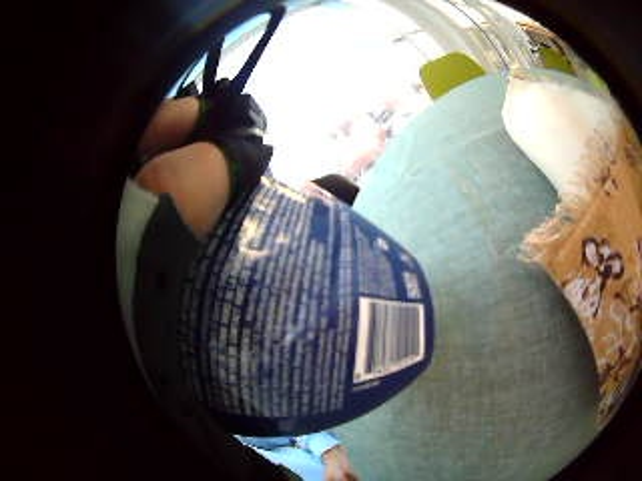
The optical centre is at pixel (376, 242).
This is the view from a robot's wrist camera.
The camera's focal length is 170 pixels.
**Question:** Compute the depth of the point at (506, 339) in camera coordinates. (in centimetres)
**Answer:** The depth is 7.0 centimeters.

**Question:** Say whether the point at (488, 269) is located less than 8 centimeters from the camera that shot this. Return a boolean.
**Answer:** False

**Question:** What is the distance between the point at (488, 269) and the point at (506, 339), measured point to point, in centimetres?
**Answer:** I'd say 5.1 centimeters.

